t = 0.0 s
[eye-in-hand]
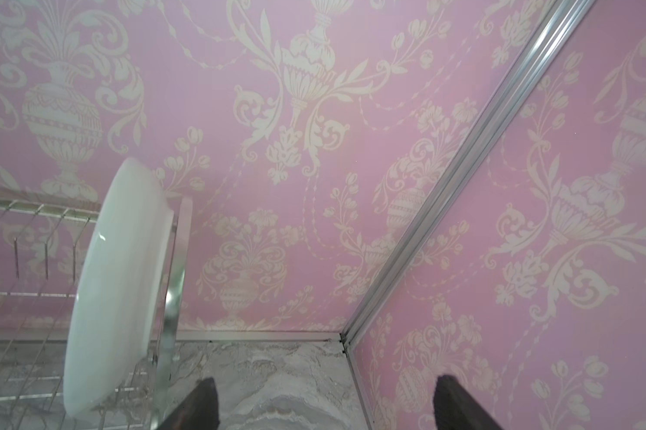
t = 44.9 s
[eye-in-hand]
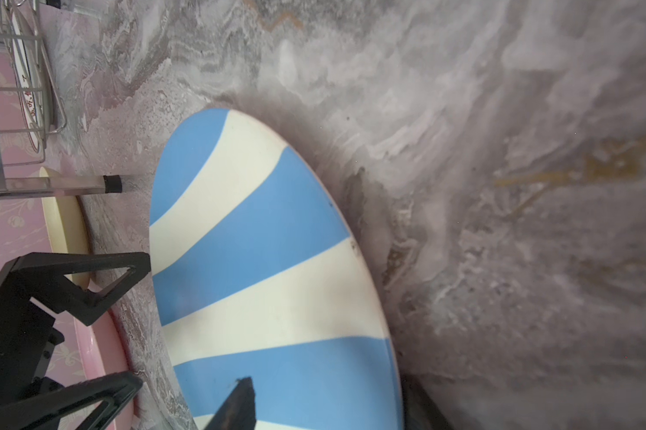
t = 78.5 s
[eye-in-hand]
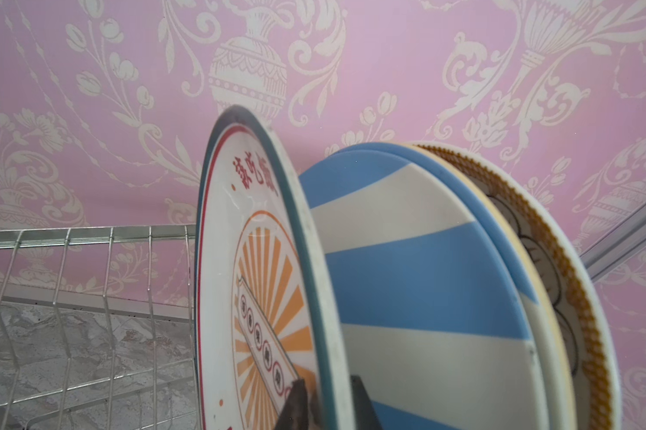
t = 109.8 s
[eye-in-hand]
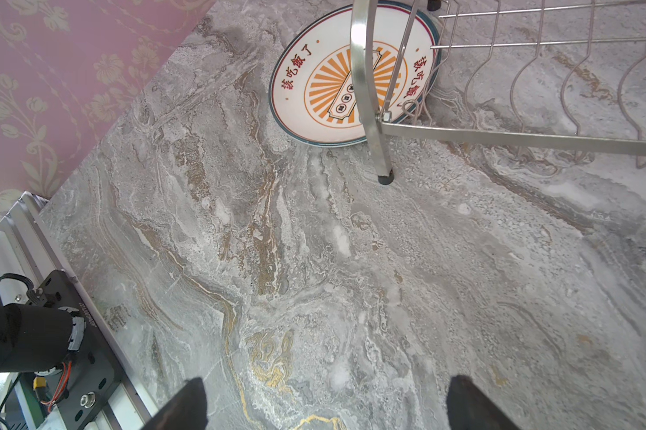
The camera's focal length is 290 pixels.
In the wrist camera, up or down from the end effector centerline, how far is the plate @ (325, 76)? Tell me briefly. Looks like 8.3 cm up.
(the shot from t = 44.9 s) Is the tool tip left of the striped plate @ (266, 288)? no
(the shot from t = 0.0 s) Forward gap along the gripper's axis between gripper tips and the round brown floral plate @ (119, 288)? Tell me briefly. Approx. 8.7 cm.
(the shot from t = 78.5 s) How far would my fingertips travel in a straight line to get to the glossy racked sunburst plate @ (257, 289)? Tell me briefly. approx 7.1 cm
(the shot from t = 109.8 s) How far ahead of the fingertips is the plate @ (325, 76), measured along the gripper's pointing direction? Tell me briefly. 35.2 cm more.
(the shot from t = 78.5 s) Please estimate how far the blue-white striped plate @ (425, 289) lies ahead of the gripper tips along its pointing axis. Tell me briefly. Roughly 2.8 cm.
